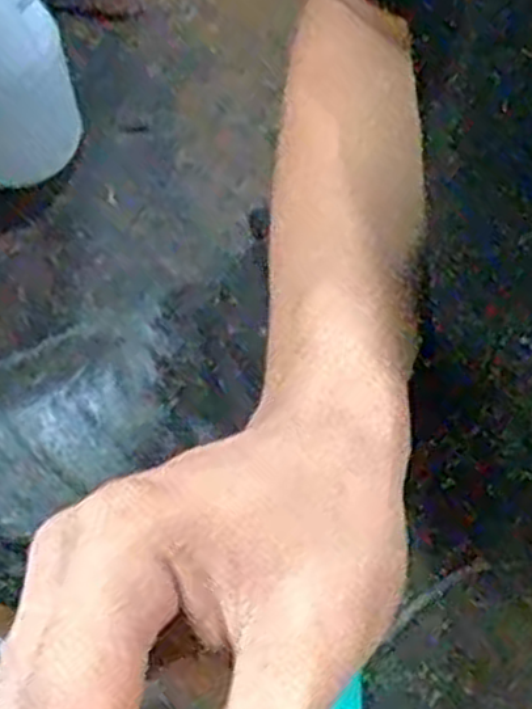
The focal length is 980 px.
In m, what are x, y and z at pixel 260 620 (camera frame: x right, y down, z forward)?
(-0.001, 0.060, 0.216)

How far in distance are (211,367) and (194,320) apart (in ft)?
0.090

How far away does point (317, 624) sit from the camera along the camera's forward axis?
0.216 metres

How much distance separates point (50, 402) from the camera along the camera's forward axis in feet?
1.638

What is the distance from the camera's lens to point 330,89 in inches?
15.66

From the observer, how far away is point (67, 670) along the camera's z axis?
0.623 ft

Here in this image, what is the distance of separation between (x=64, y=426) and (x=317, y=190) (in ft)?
0.660

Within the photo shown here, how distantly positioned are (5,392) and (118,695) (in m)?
0.341

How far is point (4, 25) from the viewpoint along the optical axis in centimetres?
108.4

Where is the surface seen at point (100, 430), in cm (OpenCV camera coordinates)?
(-8.4, 3.9, 49.4)

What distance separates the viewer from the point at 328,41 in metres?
0.411

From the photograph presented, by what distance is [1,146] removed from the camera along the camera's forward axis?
1143mm

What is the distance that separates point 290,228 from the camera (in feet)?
1.198

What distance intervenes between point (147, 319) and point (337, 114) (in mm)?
174

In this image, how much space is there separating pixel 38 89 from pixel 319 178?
0.855 metres

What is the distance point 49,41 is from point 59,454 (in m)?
0.760

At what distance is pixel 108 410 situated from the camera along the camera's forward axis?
496mm

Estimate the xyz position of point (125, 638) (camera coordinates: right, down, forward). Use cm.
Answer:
(-2.9, 5.9, 19.7)
